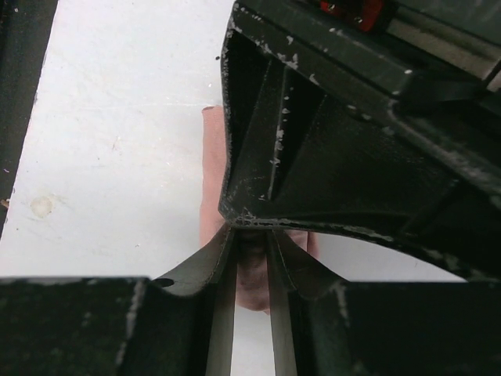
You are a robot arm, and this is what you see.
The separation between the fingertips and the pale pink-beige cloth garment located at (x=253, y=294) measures 3.4 centimeters.
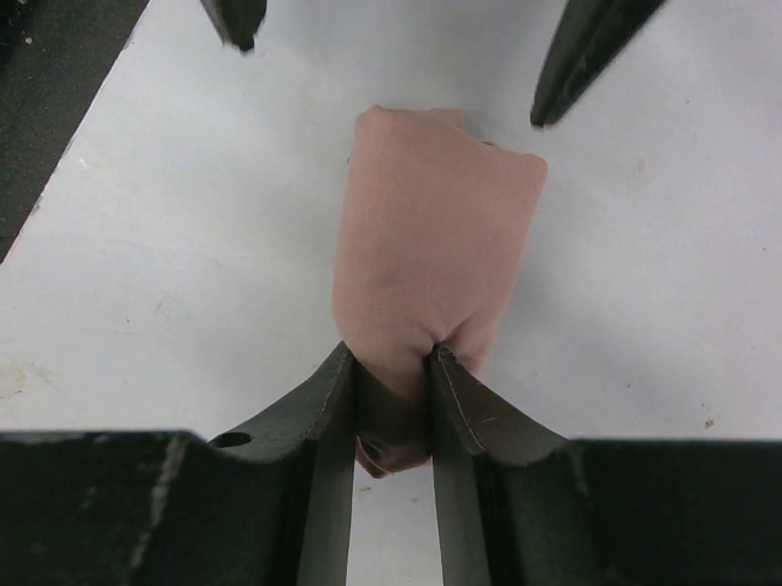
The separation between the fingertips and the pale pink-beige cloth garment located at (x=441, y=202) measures 5.2 centimeters.
